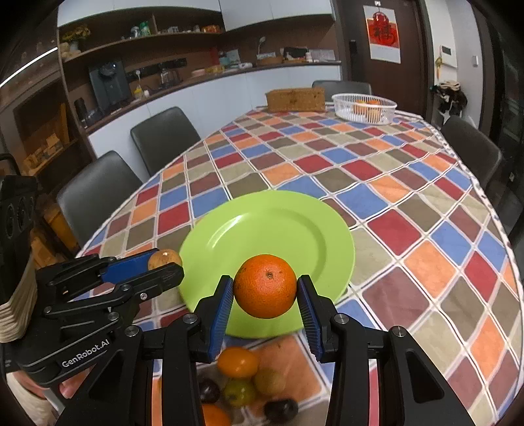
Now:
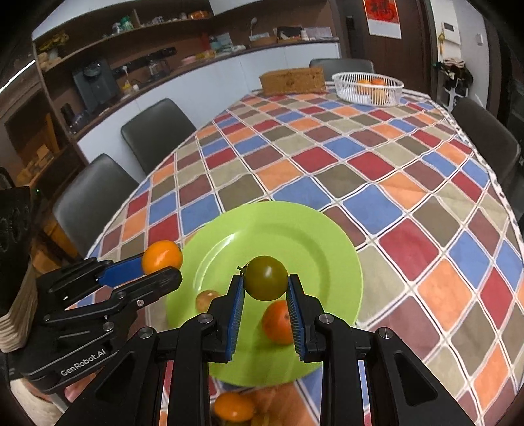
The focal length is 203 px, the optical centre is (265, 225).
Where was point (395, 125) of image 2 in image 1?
[386, 139]
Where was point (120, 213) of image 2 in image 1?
[129, 202]
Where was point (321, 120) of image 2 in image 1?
[320, 134]
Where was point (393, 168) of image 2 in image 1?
[381, 172]
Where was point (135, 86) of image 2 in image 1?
[146, 92]
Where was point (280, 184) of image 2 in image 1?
[283, 181]
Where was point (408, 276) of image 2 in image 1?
[395, 251]
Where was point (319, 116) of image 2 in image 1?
[318, 131]
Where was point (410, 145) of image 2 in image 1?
[398, 156]
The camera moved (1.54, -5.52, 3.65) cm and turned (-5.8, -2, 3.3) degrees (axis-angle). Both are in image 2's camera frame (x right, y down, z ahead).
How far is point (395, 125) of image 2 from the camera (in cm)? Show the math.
Match in image 1: (386, 139)
Lens distortion: too large to triangulate
Depth ≈ 38.9 cm
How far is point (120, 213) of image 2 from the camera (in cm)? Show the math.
Match in image 1: (129, 202)
Lens distortion: too large to triangulate
Depth ≈ 41.5 cm
